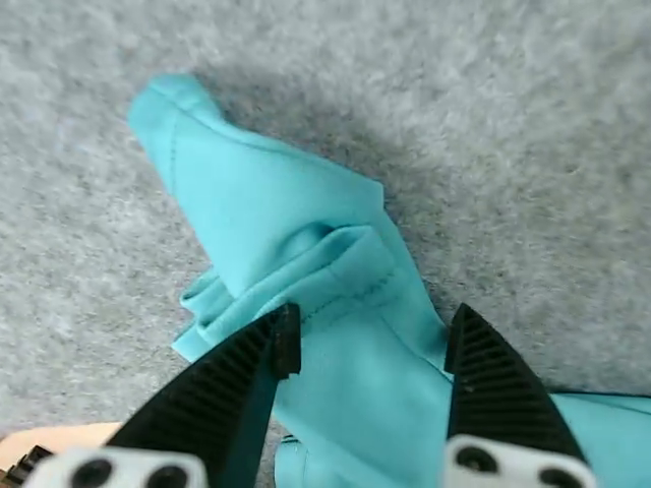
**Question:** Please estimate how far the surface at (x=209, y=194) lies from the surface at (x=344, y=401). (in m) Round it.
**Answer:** That's roughly 0.07 m.

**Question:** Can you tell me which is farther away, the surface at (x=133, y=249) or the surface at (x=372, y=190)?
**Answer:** Probably the surface at (x=133, y=249).

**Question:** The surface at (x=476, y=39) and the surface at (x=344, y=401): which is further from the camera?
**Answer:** That would be the surface at (x=344, y=401).

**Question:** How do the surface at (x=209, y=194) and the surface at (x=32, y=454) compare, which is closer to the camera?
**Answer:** I'd say the surface at (x=209, y=194).

